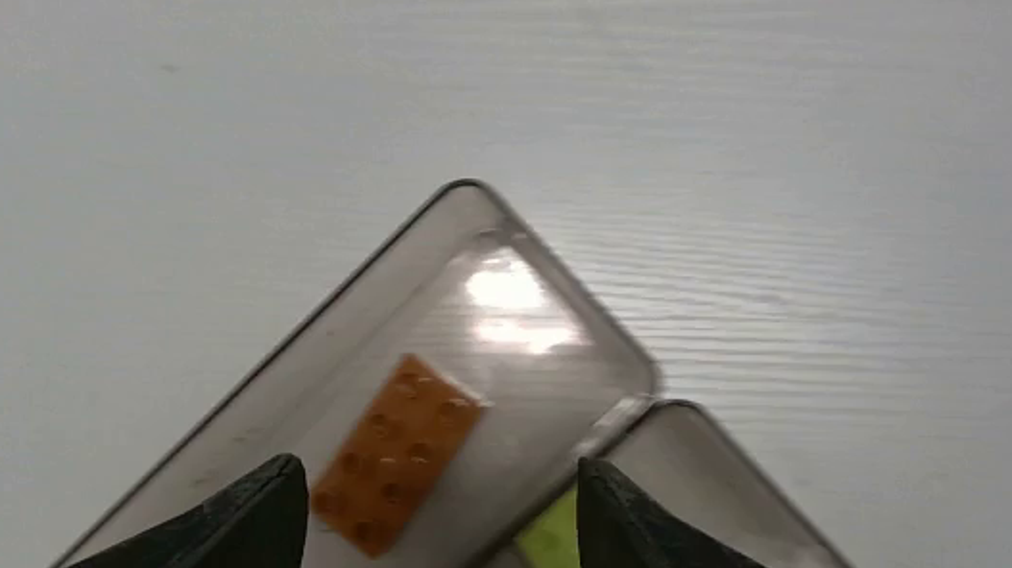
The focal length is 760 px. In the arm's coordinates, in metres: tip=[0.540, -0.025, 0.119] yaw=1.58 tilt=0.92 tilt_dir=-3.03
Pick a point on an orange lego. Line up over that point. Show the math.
Orange lego: pixel (417, 421)
Going straight down, the gripper lands at: (495, 448)
Error right in the picture ≈ -0.024 m
Error up in the picture ≈ 0.009 m
Picture right, in the arm's axes = (cos(yaw), sin(yaw)) = (cos(1.58), sin(1.58)) = (-0.009, 1.000)
Picture up, in the arm's axes = (-sin(yaw), cos(yaw)) = (-1.000, -0.009)
Move = error right × picture right + error up × picture up = -0.024 × (-0.009, 1.000) + 0.009 × (-1.000, -0.009) = (-0.009, -0.024) m
New position = tip + move = (0.540, -0.025) + (-0.009, -0.024) = (0.531, -0.049) m
Distance to move = √((-0.009)² + (-0.024)²) = 0.026 m
Lined up before the move (within 0.02 m)? 0.026 ≥ 0.02, so no
